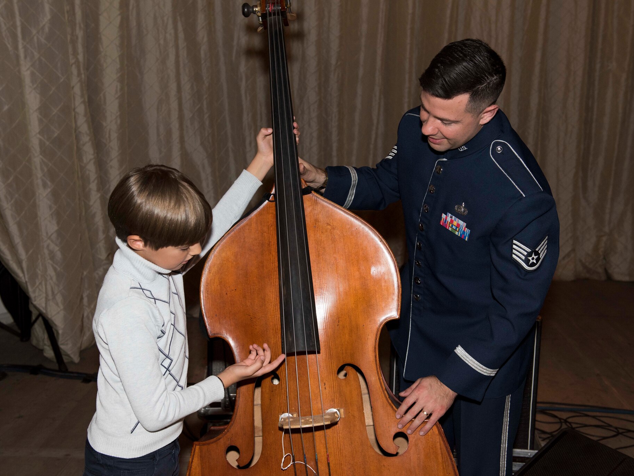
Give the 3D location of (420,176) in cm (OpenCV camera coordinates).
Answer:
(26, -15, 144)

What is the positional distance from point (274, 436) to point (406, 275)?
0.61m

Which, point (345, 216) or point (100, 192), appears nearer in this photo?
point (345, 216)

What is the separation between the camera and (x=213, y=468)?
1.09 m

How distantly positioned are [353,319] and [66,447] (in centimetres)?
148

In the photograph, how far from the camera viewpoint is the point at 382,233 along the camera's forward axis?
3188 mm

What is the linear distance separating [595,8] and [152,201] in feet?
10.0

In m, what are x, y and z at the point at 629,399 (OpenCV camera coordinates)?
(1.31, 0.68, 2.40)

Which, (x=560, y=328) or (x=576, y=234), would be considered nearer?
(x=560, y=328)

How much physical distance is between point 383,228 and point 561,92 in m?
1.29

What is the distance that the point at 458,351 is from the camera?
1270 millimetres

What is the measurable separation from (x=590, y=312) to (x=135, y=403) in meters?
2.79

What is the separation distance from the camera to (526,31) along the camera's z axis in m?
3.12

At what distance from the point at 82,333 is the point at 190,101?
1211 millimetres

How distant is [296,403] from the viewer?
44.6 inches

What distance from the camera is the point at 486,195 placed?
1.26m

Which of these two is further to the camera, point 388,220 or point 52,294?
point 388,220

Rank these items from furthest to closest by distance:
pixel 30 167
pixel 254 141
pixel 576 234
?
pixel 576 234 > pixel 254 141 > pixel 30 167

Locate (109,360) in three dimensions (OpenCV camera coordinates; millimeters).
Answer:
(-403, 237, 1120)

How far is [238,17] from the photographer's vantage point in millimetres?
2715

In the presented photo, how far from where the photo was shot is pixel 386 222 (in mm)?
3178

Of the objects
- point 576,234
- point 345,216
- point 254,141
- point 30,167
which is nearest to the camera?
point 345,216

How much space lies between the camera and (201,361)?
8.72 ft
